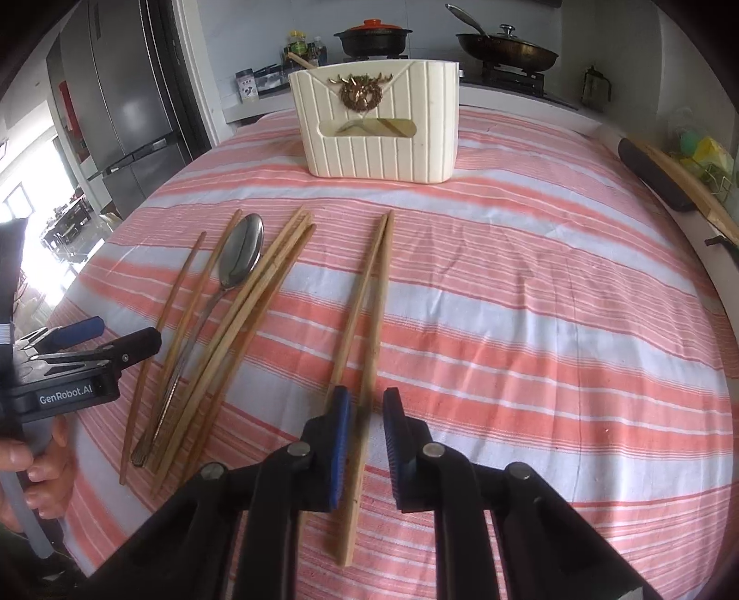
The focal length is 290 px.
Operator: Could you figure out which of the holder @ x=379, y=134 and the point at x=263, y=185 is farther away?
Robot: point at x=263, y=185
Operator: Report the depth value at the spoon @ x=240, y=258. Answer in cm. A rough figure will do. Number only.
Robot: 19
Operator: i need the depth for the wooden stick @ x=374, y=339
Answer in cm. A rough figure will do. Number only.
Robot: 15
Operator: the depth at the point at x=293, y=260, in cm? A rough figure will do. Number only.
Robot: 19
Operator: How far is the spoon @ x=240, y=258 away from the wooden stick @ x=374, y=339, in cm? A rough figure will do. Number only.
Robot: 12
